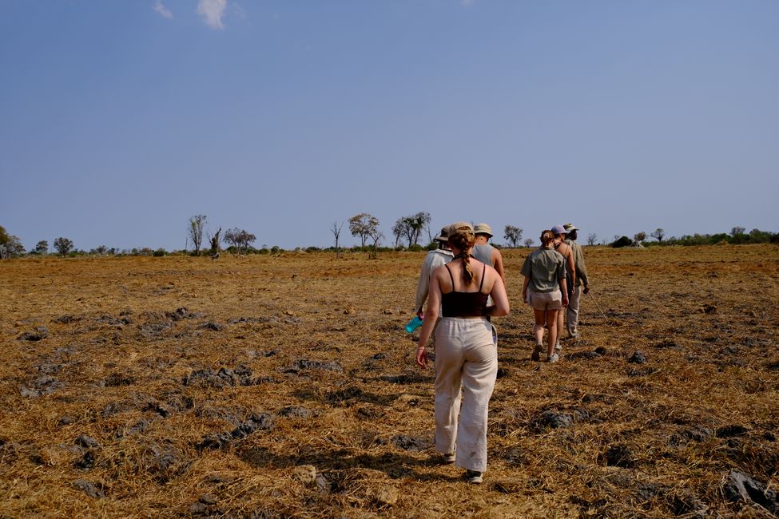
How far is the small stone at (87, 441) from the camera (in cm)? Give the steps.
Opposite edges: (76, 438), (98, 446)
Physical size: about 21.5 cm
Size in the image = sqrt((98 - 76)^2 + (446 - 438)^2) = 23 px
Focal length: about 560 px
Distance = focal length * physical size / size in the image = 560 * 21.5 / 23 = 523.5 cm
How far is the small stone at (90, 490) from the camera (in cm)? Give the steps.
Opposite edges: (73, 485), (103, 491)
Physical size: about 24.1 cm
Size in the image = sqrt((103 - 73)^2 + (491 - 485)^2) = 31 px
Distance = focal length * physical size / size in the image = 560 * 24.1 / 31 = 435.4 cm
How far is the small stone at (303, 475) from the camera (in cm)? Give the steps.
Opposite edges: (292, 473), (317, 473)
Physical size: about 19.9 cm
Size in the image = 317 - 292 = 25 px
Distance = focal length * physical size / size in the image = 560 * 19.9 / 25 = 445.8 cm
